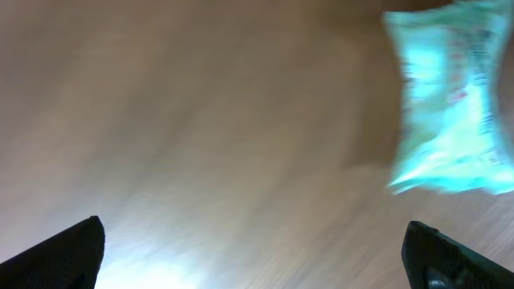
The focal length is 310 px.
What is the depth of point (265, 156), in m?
0.236
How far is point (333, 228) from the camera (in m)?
0.230
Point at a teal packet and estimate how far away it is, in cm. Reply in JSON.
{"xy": [455, 154], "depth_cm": 17.9}
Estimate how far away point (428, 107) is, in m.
0.186
